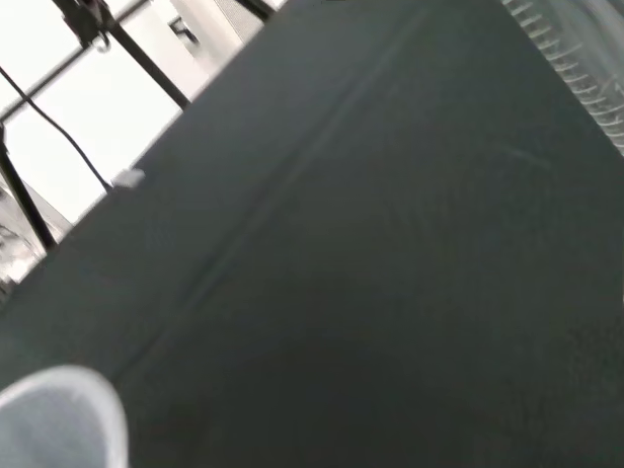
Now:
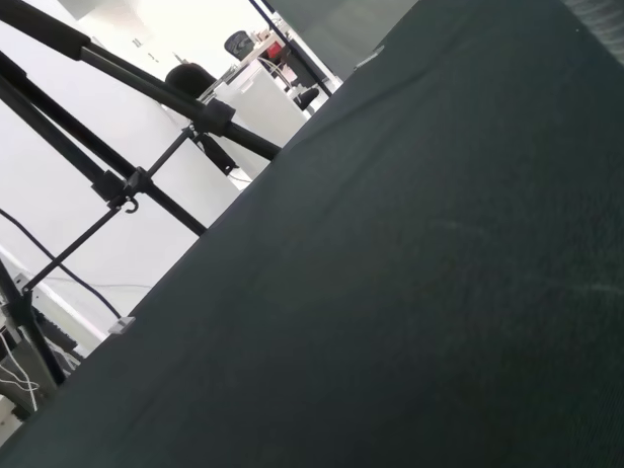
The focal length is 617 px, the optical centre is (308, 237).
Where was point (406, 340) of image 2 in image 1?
[491, 248]
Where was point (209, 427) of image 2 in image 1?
[295, 292]
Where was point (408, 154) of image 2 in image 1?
[452, 65]
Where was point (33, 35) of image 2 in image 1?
out of view
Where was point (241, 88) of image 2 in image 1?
out of view
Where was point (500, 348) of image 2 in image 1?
[581, 267]
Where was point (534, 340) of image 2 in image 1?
[610, 265]
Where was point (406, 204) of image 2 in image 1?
[462, 119]
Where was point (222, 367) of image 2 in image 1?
[288, 240]
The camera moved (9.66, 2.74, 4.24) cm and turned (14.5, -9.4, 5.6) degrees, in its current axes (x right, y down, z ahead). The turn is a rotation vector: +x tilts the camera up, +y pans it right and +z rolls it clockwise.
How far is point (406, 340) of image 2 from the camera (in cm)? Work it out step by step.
Same point in image 1: (491, 248)
Lens distortion: small
With the camera's turn undone = (491, 248) rotated by (-14.5, 9.4, -5.6) degrees = (625, 389)
Shift in x = 625 - 406 = 219 px
Pixels from centre = 625 - 308 = 317 px
Depth = (focal length · move right - pixels from centre · move ahead) / shift = (617 · 9.66 - 317 · 4.24) / 219 = (5960.22 - 1344.08) / 219 = 4616.14 / 219 = 21.1 cm
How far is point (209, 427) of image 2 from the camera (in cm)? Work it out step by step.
Same point in image 1: (295, 292)
Lens distortion: small
With the camera's turn undone = (295, 292) rotated by (-14.5, 9.4, -5.6) degrees = (413, 454)
Shift in x = 413 - 209 = 204 px
Pixels from centre = 413 - 308 = 105 px
Depth = (focal length · move right - pixels from centre · move ahead) / shift = (617 · 9.66 - 105 · 4.24) / 204 = (5960.22 - 445.2) / 204 = 5515.02 / 204 = 27.0 cm
